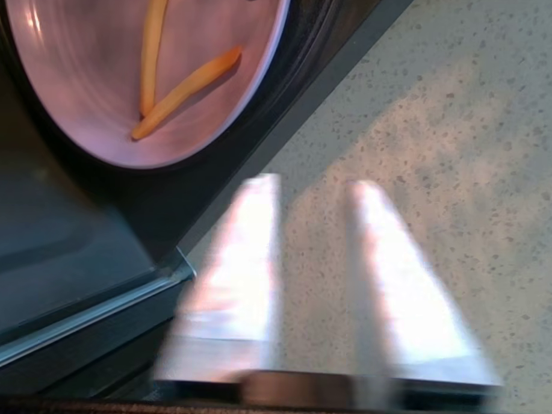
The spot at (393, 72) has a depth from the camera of 8.4 inches.
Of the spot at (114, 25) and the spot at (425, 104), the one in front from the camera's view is the spot at (425, 104).
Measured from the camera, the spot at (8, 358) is 8.0 inches away.
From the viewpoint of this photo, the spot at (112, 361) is 9.3 inches away.
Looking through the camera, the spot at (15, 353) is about 8.1 inches away.
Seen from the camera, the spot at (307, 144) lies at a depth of 10.0 inches.
